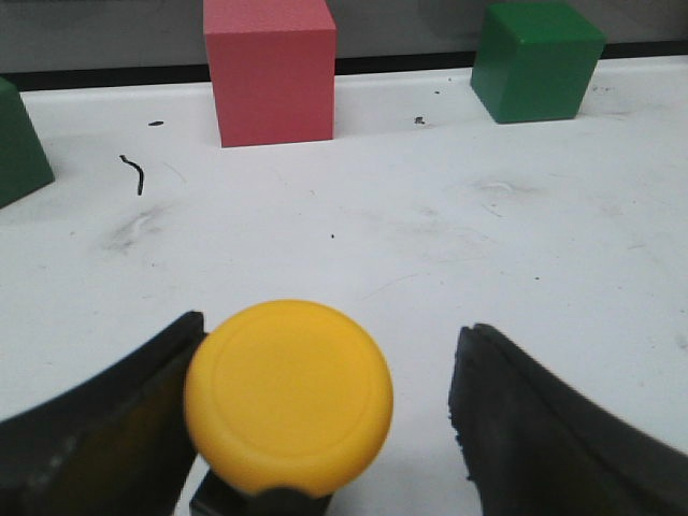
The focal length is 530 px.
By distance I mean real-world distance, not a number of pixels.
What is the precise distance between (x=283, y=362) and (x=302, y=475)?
2.0 centimetres

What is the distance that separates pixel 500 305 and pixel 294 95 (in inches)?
5.53

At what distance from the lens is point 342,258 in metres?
0.223

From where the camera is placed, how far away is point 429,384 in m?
0.182

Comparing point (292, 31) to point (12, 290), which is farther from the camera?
point (292, 31)

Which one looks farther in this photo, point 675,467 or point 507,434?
point 507,434

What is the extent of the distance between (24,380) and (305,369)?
0.430 feet

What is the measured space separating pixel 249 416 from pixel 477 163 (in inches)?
8.58

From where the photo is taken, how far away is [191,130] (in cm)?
28.7

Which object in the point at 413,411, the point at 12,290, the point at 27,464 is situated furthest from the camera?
the point at 12,290

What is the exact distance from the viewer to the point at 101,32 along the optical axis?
300 mm

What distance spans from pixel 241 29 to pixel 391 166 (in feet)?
0.318

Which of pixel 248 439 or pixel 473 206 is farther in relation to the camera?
pixel 473 206

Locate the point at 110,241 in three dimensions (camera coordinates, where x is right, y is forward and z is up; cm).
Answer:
(-10.0, 22.5, -0.3)

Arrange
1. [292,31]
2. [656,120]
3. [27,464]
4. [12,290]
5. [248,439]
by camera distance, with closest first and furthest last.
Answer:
[27,464]
[248,439]
[12,290]
[292,31]
[656,120]

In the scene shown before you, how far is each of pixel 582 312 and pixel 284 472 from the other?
6.40 inches

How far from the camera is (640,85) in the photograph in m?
0.345

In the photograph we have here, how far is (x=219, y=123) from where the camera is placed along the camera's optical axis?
0.267 meters

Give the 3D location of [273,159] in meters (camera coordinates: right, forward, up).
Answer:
(-0.037, 0.272, 0.038)

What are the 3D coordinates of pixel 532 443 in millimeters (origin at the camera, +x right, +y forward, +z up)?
(31, 87, -34)

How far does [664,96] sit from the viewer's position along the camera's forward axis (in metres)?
0.337

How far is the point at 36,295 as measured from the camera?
0.203 m

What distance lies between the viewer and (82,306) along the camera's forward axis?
0.655 ft
